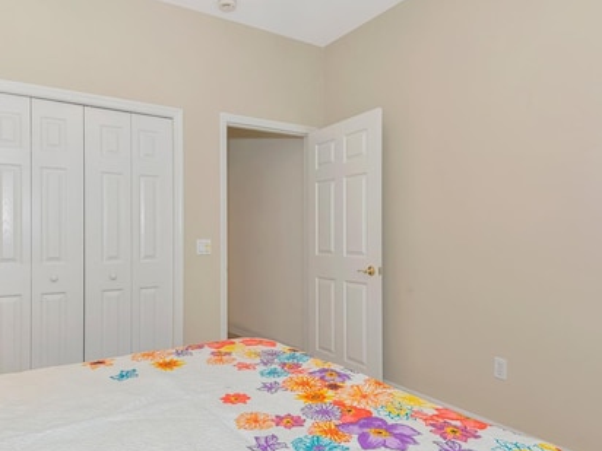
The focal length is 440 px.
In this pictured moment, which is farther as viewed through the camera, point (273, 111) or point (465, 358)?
point (273, 111)

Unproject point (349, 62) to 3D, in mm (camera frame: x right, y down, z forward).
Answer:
(362, -1265, 3597)

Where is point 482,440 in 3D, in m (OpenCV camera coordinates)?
(0.42, 0.50, 1.06)

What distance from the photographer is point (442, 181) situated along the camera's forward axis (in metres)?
2.91

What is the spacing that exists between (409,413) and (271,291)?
3238mm

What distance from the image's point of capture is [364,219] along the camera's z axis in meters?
3.18

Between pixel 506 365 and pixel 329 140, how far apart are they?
1.95 m

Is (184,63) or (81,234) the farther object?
(184,63)

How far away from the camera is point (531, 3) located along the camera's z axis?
2521mm

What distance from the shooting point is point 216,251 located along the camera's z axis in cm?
318

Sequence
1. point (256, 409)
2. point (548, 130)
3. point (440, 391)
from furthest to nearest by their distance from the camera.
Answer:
point (440, 391), point (548, 130), point (256, 409)

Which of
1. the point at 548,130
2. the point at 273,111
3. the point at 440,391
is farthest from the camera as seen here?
the point at 273,111

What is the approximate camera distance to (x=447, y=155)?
287 centimetres

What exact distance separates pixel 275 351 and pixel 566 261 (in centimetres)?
151

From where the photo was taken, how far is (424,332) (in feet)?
9.75

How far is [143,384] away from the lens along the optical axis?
138 centimetres

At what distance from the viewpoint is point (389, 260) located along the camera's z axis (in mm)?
3226

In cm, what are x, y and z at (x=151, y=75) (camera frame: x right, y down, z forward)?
(-102, -101, 296)

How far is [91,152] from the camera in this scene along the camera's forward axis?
2.71m

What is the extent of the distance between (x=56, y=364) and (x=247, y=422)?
6.51 feet

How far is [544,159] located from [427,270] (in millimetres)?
935

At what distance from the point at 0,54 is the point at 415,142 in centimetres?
257

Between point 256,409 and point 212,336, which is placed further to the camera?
point 212,336
